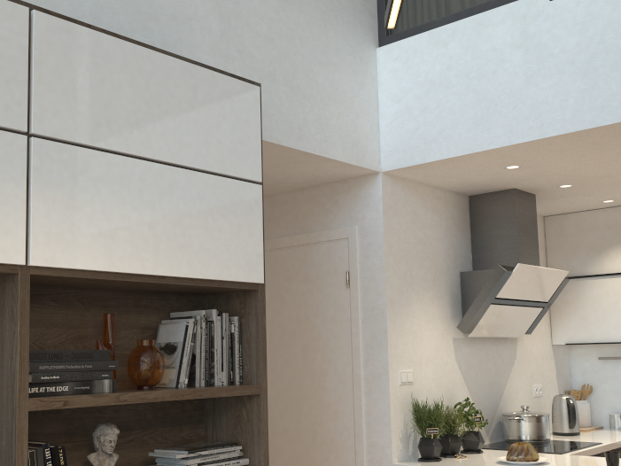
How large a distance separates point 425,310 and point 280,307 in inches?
33.7

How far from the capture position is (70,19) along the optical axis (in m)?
2.47

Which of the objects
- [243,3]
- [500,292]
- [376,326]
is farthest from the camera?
[500,292]

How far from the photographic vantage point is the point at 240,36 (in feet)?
11.7

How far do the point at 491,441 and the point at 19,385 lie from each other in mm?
3456

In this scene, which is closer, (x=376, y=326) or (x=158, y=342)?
(x=158, y=342)

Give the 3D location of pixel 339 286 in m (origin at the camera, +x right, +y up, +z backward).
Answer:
(0.16, -0.30, -4.41)

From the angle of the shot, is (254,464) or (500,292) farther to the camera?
(500,292)

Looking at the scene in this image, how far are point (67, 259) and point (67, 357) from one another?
306 mm

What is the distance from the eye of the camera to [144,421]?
2.88 meters

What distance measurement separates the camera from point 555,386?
5719mm

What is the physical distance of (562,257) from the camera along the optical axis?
577cm

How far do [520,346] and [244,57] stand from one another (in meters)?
2.93

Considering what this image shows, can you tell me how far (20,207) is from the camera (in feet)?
7.33

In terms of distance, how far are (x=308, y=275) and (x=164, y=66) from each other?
2071 mm

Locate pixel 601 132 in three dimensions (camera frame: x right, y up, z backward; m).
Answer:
(1.32, 0.46, -3.67)

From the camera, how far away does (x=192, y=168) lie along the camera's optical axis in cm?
280

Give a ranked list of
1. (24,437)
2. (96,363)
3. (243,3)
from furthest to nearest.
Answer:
(243,3) > (96,363) > (24,437)

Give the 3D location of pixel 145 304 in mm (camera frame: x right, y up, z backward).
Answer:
(-625, -271, -2949)

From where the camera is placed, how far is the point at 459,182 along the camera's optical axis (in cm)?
462

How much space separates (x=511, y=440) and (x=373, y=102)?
2233 mm

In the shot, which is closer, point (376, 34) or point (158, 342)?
point (158, 342)

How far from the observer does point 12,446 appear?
7.08ft
